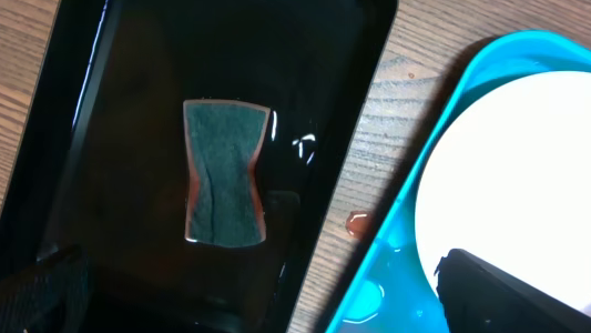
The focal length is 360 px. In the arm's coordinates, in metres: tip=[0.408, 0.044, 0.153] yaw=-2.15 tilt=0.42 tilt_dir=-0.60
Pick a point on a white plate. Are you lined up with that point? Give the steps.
White plate: at (517, 203)
Where the gripper would land: (263, 177)
Offset right in the picture ≈ 0.178 m
Offset up in the picture ≈ -0.018 m
Picture right, in the arm's axes = (cos(yaw), sin(yaw)) = (cos(-2.15), sin(-2.15)) = (-0.547, -0.837)
Picture up, in the arm's axes = (-sin(yaw), cos(yaw)) = (0.837, -0.547)
Move = offset right × picture right + offset up × picture up = 0.178 × (-0.547, -0.837) + (-0.018) × (0.837, -0.547) = (-0.112, -0.139) m
Goal = tip + move = (0.408, 0.044) + (-0.112, -0.139) = (0.296, -0.095) m
Length of the move = √((-0.112)² + (-0.139)²) = 0.179 m
Lined up (within 0.02 m)? 0.179 ≥ 0.02, so no
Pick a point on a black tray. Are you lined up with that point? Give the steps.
Black tray: at (244, 19)
Where the gripper would land: (263, 177)
Offset right in the picture ≈ -0.014 m
Offset up in the picture ≈ 0.108 m
Picture right, in the arm's axes = (cos(yaw), sin(yaw)) = (cos(-2.15), sin(-2.15)) = (-0.547, -0.837)
Picture up, in the arm's axes = (-sin(yaw), cos(yaw)) = (0.837, -0.547)
Move = offset right × picture right + offset up × picture up = -0.014 × (-0.547, -0.837) + 0.108 × (0.837, -0.547) = (0.098, -0.047) m
Goal = tip + move = (0.408, 0.044) + (0.098, -0.047) = (0.506, -0.003) m
Length of the move = √(0.098² + (-0.047)²) = 0.109 m
Lined up (within 0.02 m)? 0.109 ≥ 0.02, so no
